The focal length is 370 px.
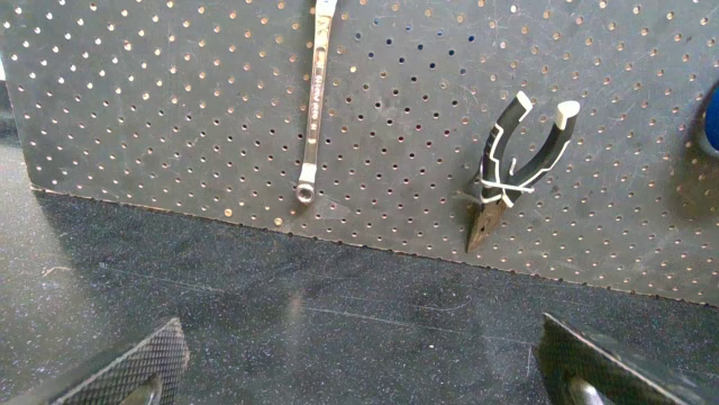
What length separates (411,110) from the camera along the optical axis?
0.315 m

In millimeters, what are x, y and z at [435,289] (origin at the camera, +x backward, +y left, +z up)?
(-337, -77, -80)

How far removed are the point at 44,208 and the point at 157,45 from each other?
0.661 feet

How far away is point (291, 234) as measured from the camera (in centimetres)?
37.6

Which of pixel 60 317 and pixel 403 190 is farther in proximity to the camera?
pixel 403 190

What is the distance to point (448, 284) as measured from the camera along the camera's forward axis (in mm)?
348

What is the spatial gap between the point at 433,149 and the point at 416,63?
0.075 meters

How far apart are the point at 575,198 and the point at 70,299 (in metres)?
0.433

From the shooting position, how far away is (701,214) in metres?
0.336

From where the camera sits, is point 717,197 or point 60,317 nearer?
point 60,317

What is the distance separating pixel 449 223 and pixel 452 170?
5.5 cm

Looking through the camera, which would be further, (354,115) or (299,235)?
(299,235)

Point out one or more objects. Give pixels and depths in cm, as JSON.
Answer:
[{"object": "wrench", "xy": [315, 107], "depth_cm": 31.3}, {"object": "pliers", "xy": [549, 151], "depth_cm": 27.8}]

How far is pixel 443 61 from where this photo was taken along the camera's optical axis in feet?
0.972

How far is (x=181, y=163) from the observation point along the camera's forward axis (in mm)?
354

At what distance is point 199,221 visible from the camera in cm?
37.2

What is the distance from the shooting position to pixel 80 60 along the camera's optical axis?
319mm

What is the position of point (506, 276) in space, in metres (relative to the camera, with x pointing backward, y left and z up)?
(-0.369, -0.157, -0.074)
